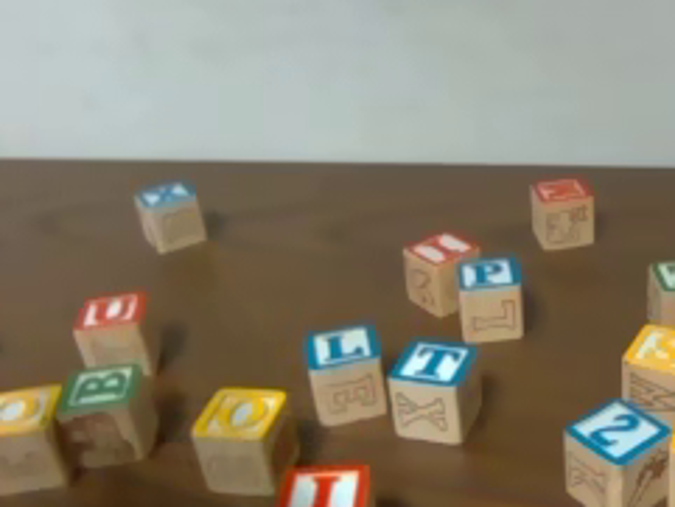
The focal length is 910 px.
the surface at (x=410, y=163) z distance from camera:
64.4 centimetres.
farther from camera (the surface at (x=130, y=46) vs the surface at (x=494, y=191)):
The surface at (x=130, y=46).
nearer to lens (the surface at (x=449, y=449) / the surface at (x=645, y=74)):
The surface at (x=449, y=449).
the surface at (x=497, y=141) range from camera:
61.7 centimetres.
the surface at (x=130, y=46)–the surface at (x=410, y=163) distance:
21.1 centimetres.
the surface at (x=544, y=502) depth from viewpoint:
33.1 centimetres.
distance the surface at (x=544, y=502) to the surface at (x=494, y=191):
28.5 centimetres.
